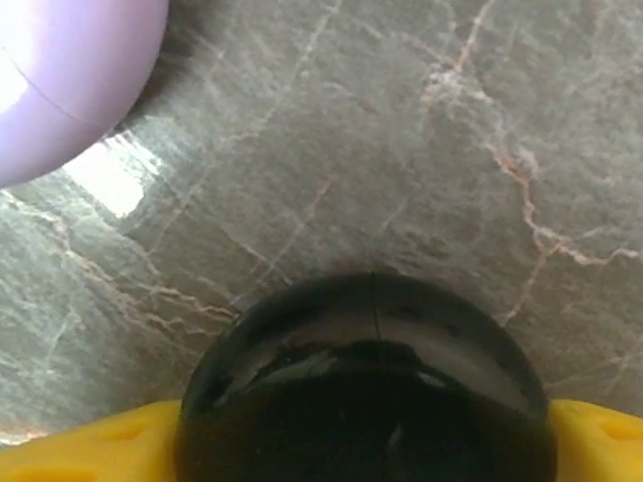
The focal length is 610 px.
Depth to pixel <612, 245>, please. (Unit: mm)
Estimated at 81 mm.
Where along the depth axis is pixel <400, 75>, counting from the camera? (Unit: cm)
Roughly 7.5 cm from the viewpoint.
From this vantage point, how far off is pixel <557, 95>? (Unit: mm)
Maybe 74 mm.
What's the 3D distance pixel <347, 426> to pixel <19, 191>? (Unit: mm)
The distance is about 54 mm.
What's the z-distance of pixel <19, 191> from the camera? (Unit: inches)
The camera is 3.4 in from pixel <19, 191>.
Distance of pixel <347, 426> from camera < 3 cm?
No
